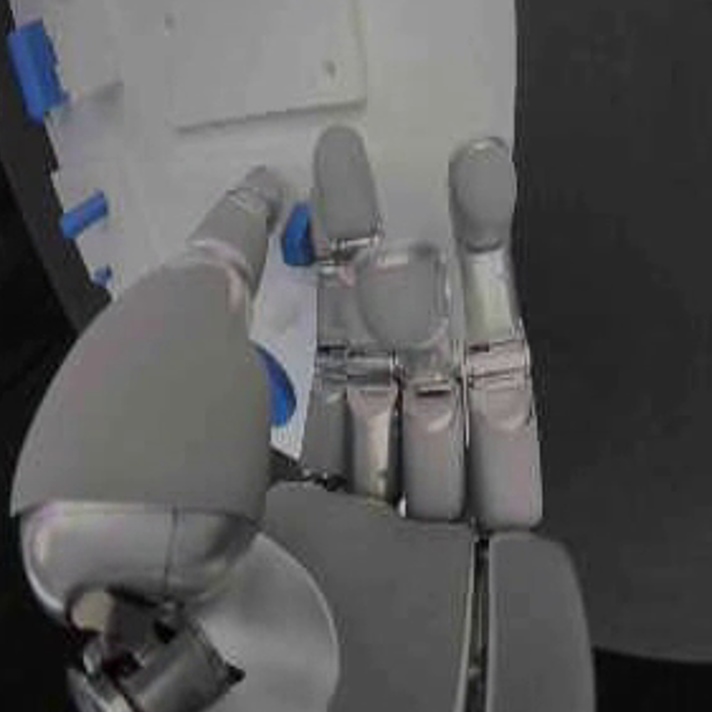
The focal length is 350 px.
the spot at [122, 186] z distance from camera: 19.4 centimetres
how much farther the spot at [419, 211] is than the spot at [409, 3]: 3.9 centimetres
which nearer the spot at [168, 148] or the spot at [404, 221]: the spot at [404, 221]
